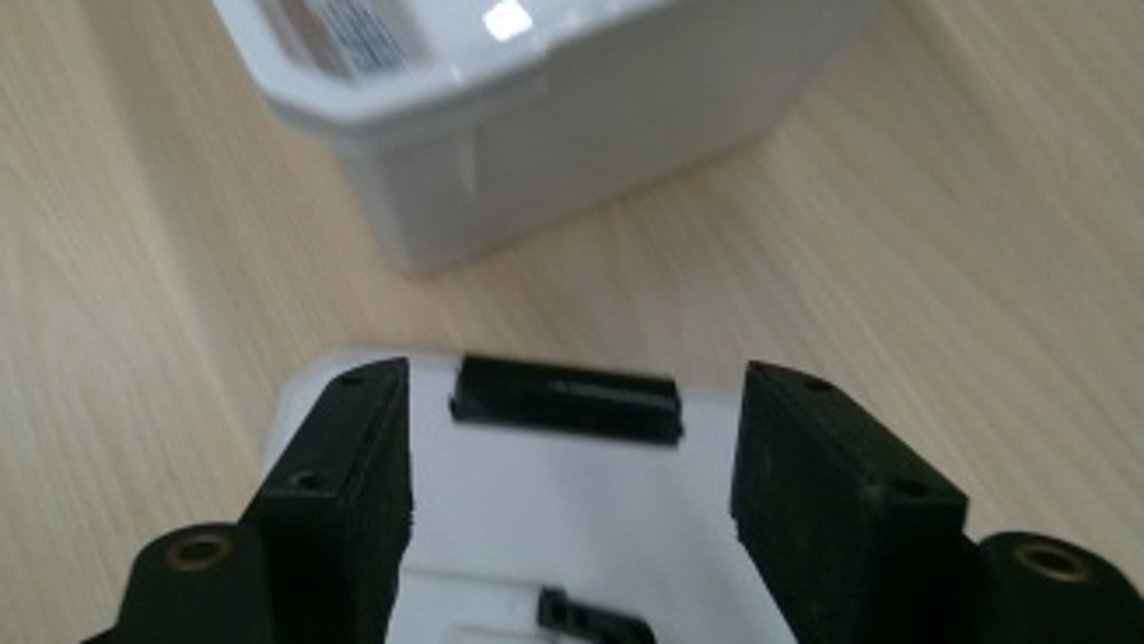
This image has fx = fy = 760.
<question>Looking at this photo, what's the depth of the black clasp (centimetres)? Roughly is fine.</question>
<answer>23</answer>
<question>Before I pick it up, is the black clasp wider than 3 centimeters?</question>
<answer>no</answer>
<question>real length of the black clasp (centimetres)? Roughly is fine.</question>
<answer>7</answer>
